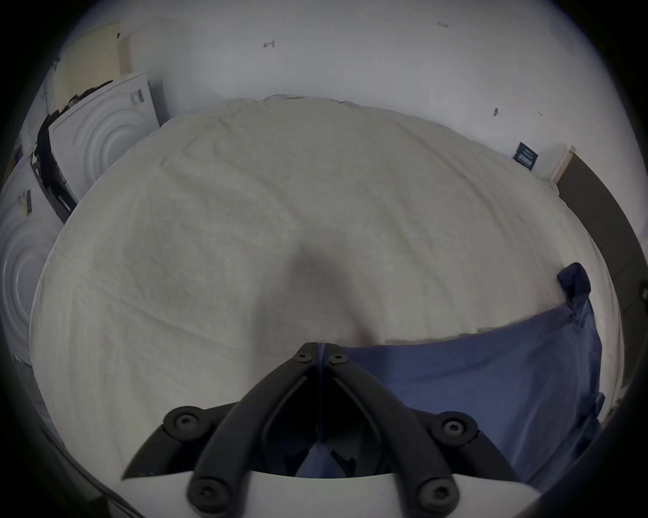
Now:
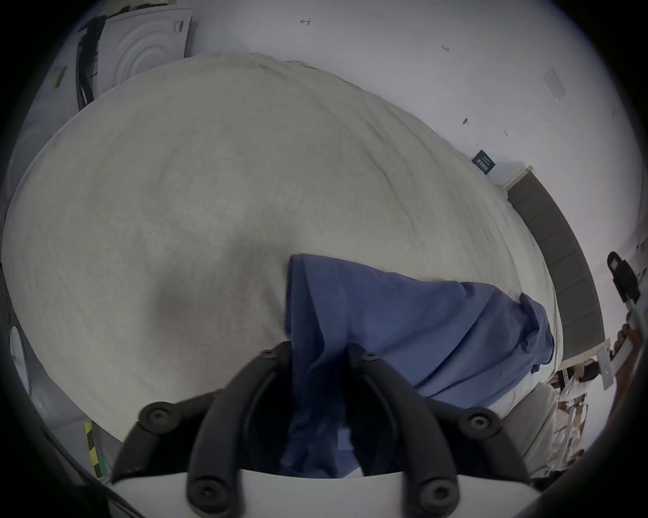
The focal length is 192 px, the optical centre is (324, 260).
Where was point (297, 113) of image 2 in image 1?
[225, 273]
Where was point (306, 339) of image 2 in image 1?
moved
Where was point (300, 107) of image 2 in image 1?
[237, 237]
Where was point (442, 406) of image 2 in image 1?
on the gripper
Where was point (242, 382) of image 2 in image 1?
on the gripper
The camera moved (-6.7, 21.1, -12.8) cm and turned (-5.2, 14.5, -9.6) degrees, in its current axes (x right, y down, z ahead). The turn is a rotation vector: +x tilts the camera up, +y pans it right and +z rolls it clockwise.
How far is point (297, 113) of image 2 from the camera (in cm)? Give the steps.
Match in image 1: (225, 273)
Lens distortion: too large to triangulate
Depth by eye ≈ 24.1 cm
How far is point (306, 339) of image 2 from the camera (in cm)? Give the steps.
Match in image 1: it moved, so can't triangulate
Depth by eye ≈ 10.7 cm
